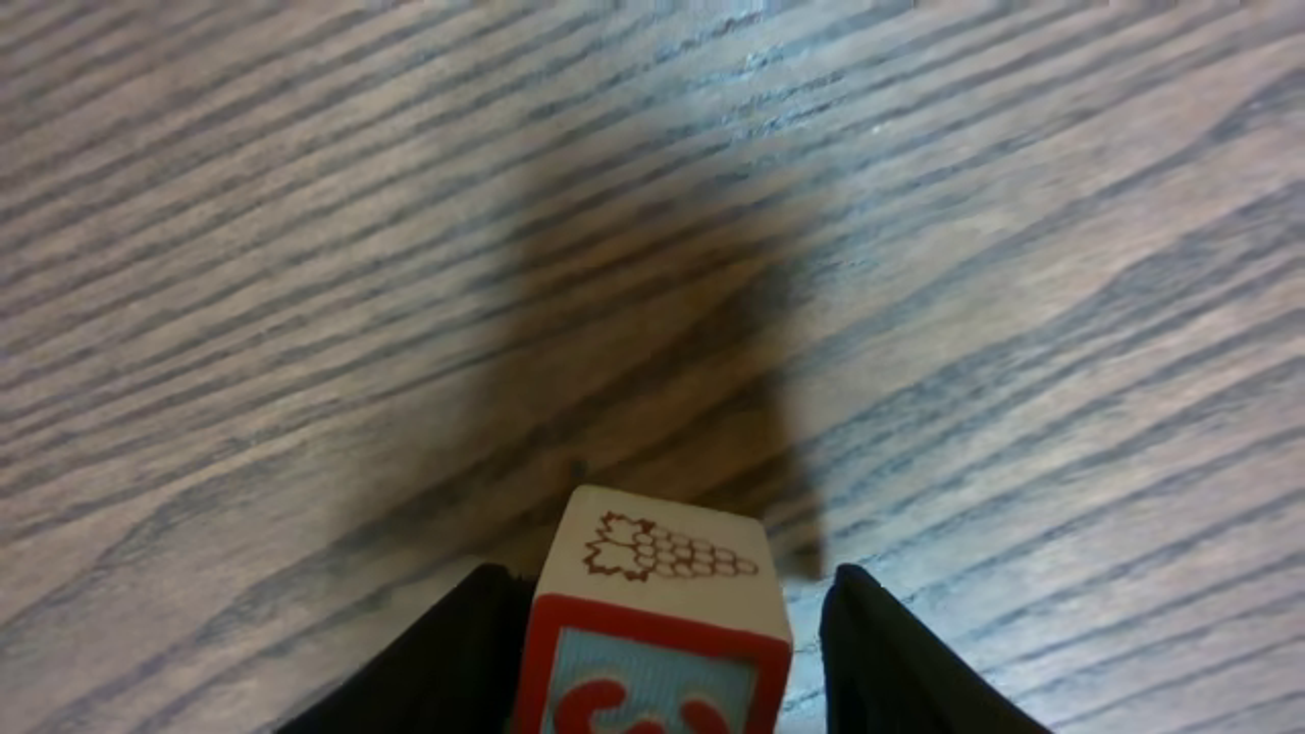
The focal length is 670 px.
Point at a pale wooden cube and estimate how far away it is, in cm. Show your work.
Pixel: (659, 639)
Endpoints: (534, 605), (790, 648)
Size in the image = √((790 − 534)² + (648 − 605)²) = 260 px
True size ≈ 2.9 cm
Distance from the camera = focal length × true size ÷ size in the image = 670 × 2.9 ÷ 260 = 7.5 cm
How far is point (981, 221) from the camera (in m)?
0.09
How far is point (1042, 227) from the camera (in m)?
0.09
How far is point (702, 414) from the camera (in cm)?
9.9
